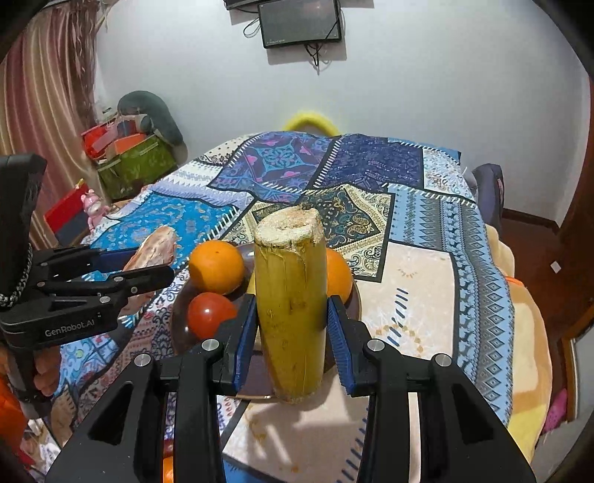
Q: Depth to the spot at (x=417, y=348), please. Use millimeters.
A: 176 millimetres
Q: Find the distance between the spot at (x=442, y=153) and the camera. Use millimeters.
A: 391 millimetres
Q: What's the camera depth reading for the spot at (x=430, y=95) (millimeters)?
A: 830 millimetres
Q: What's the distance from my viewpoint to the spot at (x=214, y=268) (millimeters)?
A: 225 millimetres
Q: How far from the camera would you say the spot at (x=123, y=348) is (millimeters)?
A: 205 millimetres
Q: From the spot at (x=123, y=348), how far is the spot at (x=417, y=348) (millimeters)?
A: 324 millimetres
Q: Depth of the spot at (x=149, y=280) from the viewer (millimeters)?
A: 136 millimetres
